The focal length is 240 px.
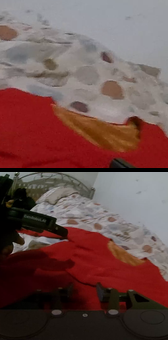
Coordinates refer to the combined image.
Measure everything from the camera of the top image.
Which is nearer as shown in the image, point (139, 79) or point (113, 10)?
point (139, 79)

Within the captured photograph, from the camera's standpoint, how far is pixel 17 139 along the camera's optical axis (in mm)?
257

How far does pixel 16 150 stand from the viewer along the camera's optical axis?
23.8cm

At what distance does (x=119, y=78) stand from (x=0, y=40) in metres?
0.327

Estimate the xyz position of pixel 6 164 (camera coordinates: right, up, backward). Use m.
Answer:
(-0.077, -0.082, -0.218)

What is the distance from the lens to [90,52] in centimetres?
66.7

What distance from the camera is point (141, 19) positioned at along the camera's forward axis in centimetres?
148.6

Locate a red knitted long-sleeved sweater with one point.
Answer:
(32, 136)

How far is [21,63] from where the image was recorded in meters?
0.509

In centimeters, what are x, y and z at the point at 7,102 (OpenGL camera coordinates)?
(-11.2, -2.7, -33.0)

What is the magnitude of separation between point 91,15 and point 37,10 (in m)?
0.345

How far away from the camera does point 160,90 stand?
742 millimetres

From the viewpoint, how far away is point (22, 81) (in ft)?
1.494

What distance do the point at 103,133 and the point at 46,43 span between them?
1.023 ft

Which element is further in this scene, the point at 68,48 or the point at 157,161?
the point at 68,48

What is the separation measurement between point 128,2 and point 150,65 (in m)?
0.441

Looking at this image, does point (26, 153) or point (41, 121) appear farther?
point (41, 121)

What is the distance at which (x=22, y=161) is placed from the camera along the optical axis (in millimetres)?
232
